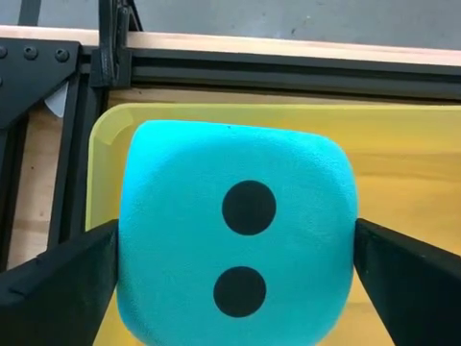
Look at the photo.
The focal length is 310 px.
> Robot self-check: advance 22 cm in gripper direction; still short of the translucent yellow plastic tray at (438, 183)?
No
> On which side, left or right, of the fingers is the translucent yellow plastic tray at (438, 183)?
Right
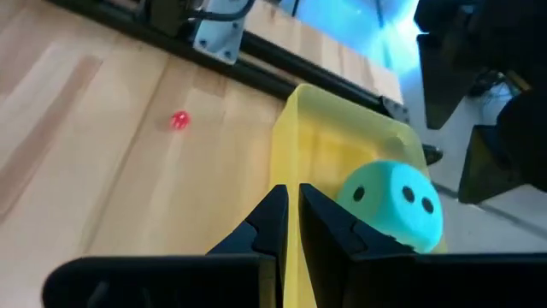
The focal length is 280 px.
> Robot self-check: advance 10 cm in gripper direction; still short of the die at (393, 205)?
Yes
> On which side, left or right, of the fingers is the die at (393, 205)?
Right
